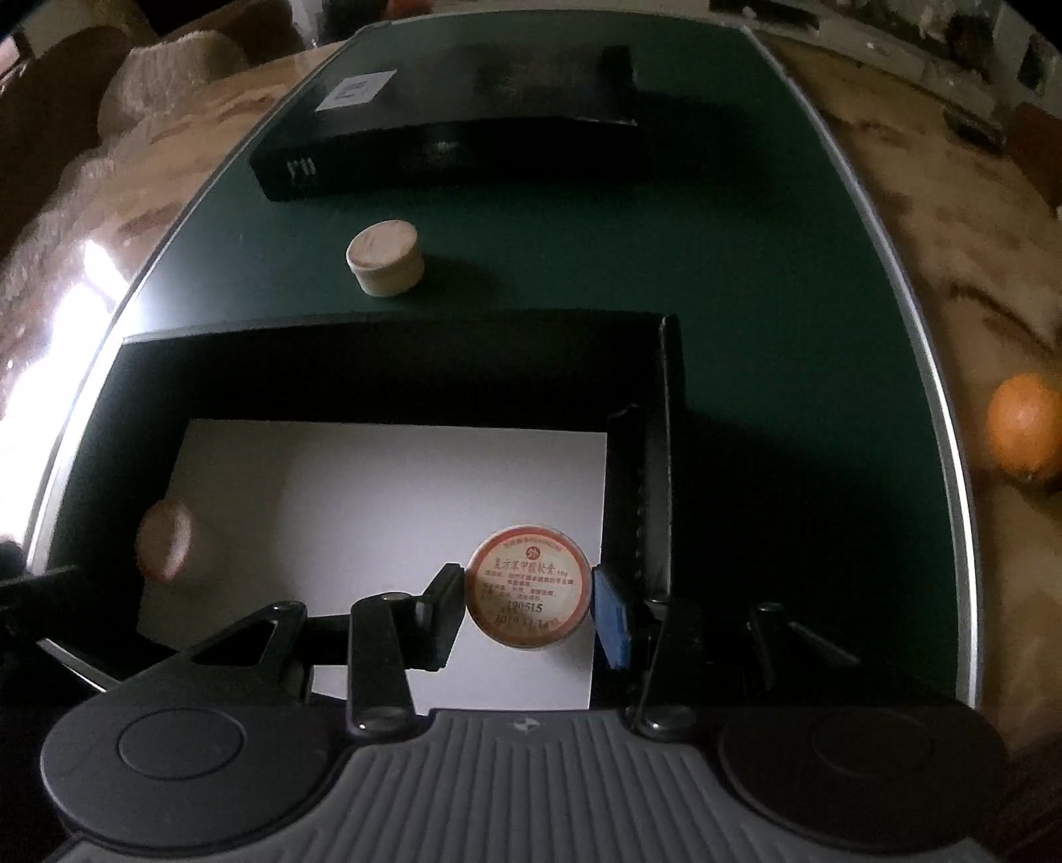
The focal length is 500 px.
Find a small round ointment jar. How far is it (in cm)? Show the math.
Location: (528, 585)
Endpoints: (528, 526), (528, 649)
Span in the image = 649 - 526 = 123 px
Actual span: about 3.5 cm
Depth = focal length * actual span / span in the image = 500 * 3.5 / 123 = 14.2 cm
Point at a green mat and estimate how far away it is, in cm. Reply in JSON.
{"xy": [764, 267], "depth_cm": 24.3}
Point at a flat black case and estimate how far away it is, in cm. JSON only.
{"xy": [425, 141], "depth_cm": 26.0}
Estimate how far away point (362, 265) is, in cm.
23.1
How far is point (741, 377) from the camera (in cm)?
21.5
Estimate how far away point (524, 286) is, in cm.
24.5
